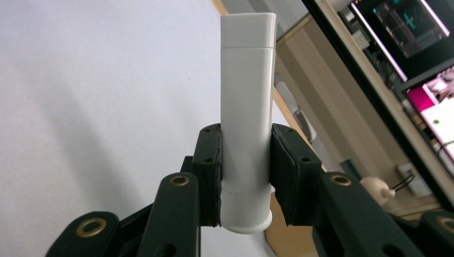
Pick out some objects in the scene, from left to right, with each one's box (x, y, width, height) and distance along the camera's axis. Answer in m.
computer monitor: [349, 0, 105, 81], 1.334 m
computer monitor: [403, 67, 51, 111], 1.307 m

